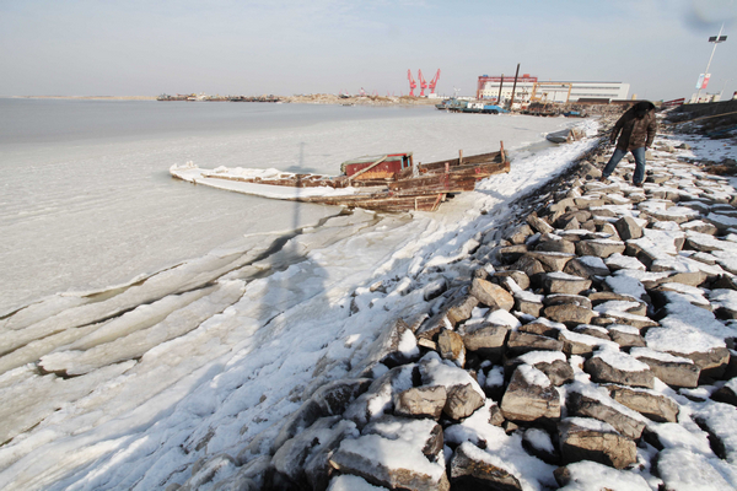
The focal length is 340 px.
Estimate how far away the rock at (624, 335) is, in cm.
266.3
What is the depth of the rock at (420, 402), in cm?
213.5
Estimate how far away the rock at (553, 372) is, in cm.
234.2
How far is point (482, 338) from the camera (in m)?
2.773
